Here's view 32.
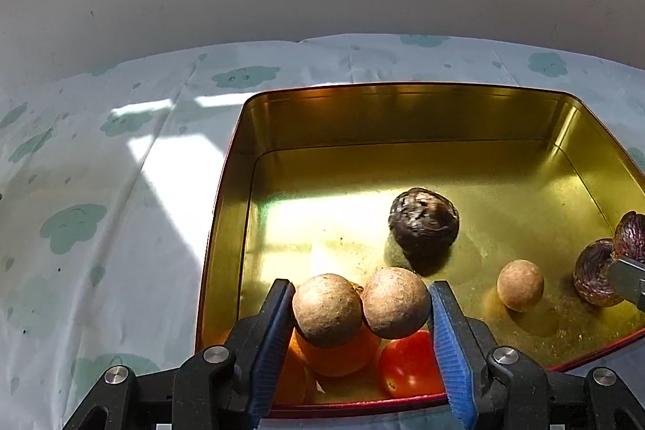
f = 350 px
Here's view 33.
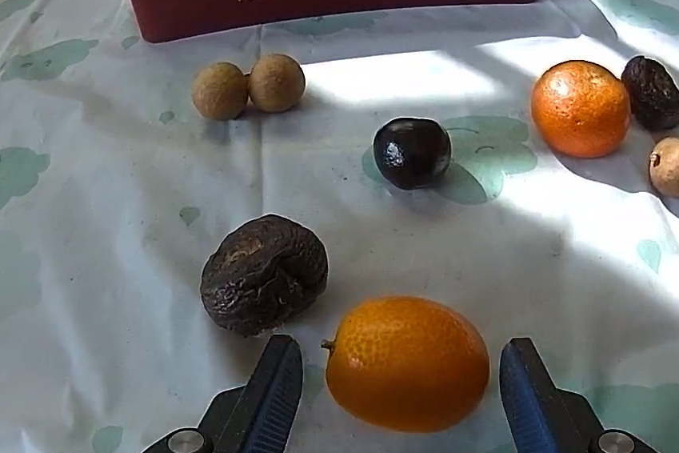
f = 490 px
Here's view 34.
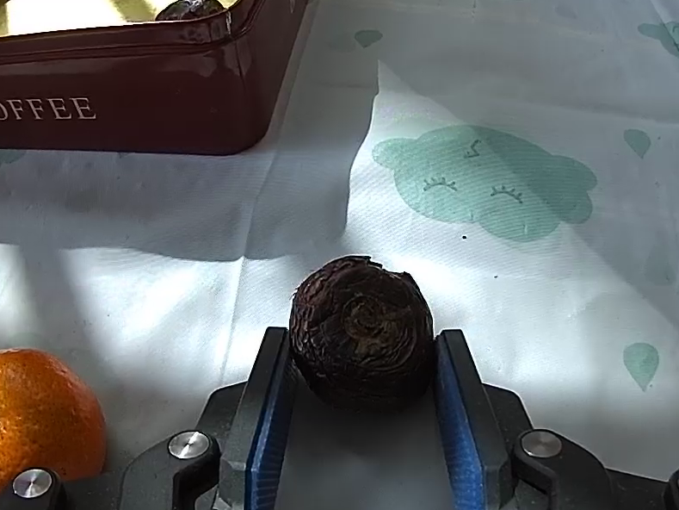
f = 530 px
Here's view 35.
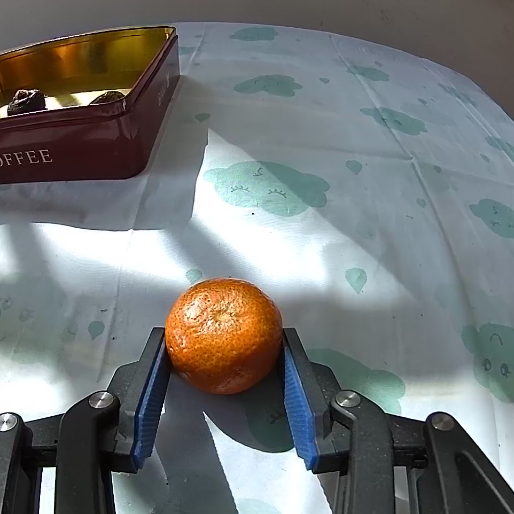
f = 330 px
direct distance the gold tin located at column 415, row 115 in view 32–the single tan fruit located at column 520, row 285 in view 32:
0.131m
